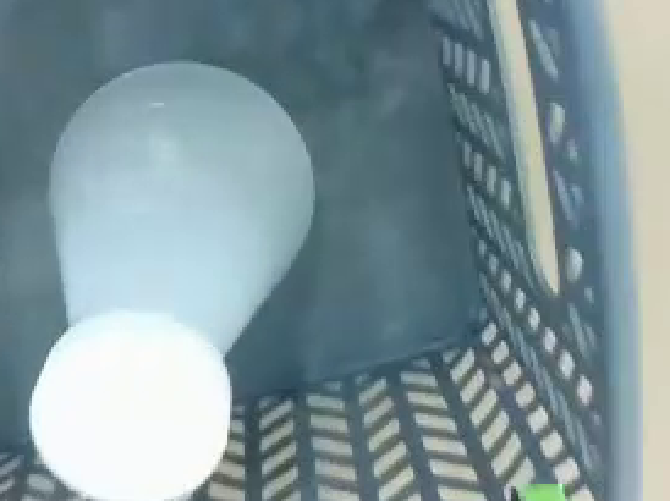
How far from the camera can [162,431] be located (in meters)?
0.162

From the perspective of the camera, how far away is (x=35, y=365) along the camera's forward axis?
30.9 cm

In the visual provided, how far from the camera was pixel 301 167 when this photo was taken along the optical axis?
0.897 ft

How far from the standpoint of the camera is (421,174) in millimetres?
297

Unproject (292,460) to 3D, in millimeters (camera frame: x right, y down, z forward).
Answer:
(-13, 69, 288)

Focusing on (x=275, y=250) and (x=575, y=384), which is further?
(x=275, y=250)

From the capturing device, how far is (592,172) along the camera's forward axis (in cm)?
17.1

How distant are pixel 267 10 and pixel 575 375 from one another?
0.143 m

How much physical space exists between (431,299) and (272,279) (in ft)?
0.291

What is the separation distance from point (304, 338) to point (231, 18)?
4.55 inches

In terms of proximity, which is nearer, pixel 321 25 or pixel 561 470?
pixel 561 470

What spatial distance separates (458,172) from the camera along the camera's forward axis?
29.8cm

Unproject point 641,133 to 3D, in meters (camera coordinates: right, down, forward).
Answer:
(0.110, -0.042, 0.304)

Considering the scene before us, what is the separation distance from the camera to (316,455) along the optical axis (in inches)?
11.29

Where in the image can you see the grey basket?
[541, 172]

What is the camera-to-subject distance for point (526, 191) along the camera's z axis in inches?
9.05

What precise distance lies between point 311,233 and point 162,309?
133 millimetres

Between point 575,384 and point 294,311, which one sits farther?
point 294,311
